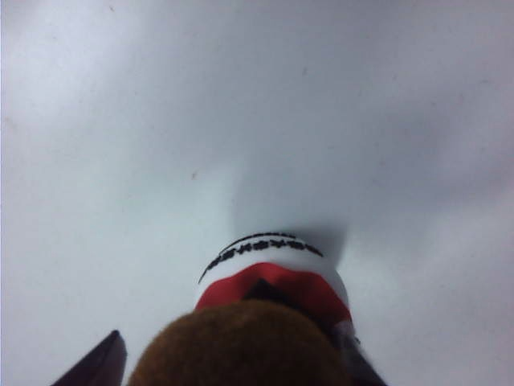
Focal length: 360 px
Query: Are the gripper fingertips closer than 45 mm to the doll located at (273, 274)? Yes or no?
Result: Yes
